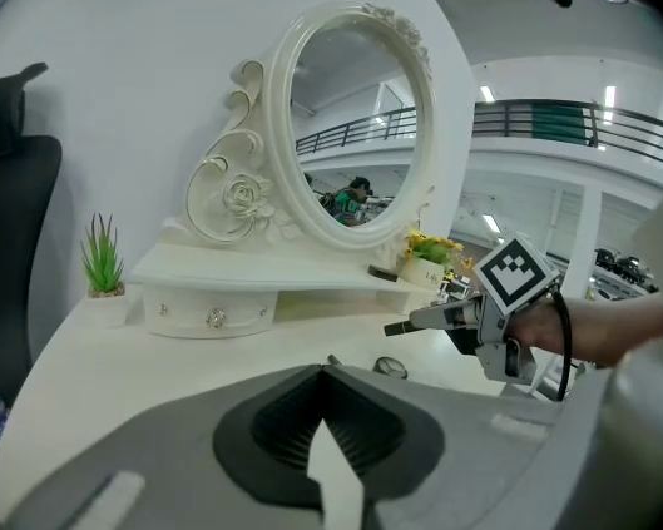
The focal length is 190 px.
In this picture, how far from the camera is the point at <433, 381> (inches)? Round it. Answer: It's 10 in away.
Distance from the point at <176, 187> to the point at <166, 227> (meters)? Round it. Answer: Just about 0.08 m.
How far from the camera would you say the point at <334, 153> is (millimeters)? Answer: Approximately 4501 mm.
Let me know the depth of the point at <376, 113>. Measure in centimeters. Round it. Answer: Roughly 378 cm from the viewpoint.
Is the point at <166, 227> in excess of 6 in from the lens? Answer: yep
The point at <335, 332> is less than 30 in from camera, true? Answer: yep
